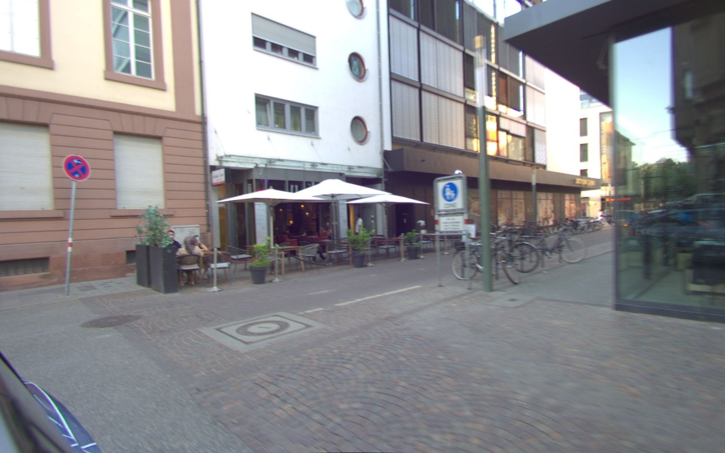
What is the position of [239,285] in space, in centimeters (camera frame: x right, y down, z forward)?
(-292, 145, 937)

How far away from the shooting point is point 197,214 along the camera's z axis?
40.3ft

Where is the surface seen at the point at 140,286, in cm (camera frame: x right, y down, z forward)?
(-526, 146, 916)

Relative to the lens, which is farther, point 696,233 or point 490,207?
point 696,233

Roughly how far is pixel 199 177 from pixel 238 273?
3388 mm

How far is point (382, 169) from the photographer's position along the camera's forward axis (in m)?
16.9

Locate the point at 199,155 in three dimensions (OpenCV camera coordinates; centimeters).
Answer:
(-513, -223, 1232)

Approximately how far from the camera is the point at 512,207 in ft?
91.4

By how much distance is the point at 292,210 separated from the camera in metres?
22.7

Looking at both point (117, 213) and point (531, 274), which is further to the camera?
point (117, 213)

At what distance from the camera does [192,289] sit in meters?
8.97

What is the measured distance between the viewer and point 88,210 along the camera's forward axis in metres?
10.3

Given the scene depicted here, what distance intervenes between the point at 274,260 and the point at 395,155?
9.47 metres

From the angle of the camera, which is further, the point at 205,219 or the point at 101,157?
the point at 205,219

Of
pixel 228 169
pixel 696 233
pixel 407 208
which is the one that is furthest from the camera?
pixel 407 208

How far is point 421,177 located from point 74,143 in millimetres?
15203

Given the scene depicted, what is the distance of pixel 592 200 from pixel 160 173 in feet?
213

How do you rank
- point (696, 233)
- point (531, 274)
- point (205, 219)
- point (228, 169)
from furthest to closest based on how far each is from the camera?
point (228, 169) → point (205, 219) → point (696, 233) → point (531, 274)

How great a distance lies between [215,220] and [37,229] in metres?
4.57

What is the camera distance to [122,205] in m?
11.0

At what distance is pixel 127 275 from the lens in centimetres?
1085

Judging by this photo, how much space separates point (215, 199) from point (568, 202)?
3434 cm

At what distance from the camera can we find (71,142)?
32.9ft
